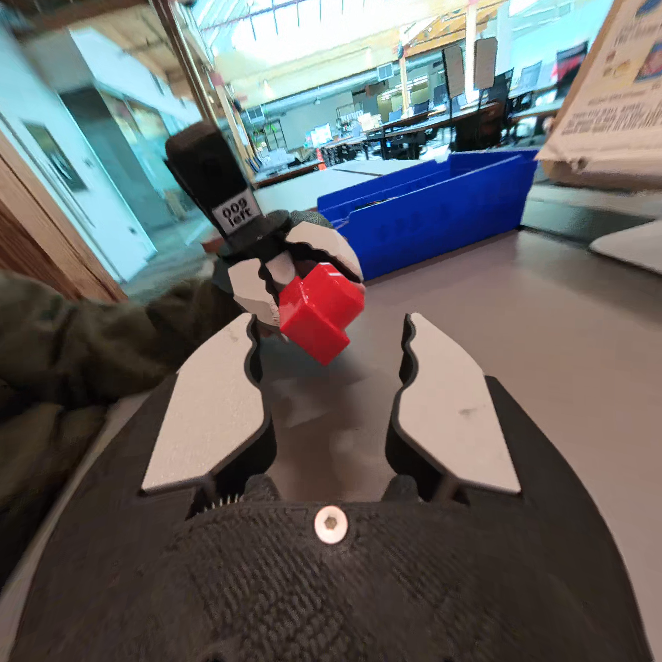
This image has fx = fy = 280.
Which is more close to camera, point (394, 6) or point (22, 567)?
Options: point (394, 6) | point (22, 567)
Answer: point (22, 567)
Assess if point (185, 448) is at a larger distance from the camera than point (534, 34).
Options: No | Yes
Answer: No
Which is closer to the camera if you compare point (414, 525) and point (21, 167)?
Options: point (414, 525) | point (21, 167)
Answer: point (414, 525)
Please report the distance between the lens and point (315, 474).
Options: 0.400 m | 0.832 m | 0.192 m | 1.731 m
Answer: 0.192 m
